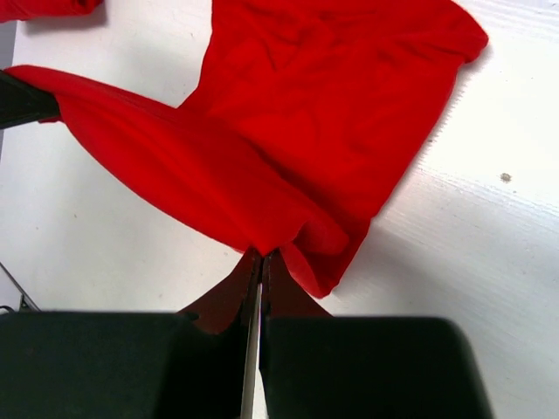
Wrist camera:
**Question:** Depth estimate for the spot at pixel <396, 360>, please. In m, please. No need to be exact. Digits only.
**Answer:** 0.03

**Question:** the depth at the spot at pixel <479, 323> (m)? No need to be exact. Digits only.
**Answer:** 0.25

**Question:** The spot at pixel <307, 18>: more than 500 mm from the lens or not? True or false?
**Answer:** False

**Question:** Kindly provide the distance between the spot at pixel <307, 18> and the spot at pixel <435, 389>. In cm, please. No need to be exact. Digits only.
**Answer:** 31

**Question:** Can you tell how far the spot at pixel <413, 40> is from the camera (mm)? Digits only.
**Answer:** 239

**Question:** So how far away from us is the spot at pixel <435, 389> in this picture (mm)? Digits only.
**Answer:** 30

